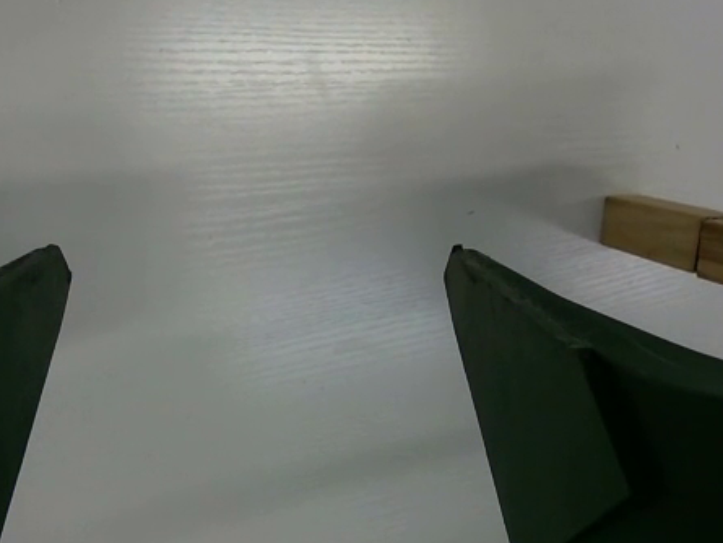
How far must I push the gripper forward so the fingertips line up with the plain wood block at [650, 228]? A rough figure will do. 12 cm
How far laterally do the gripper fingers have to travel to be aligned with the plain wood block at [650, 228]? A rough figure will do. 21 cm to the right
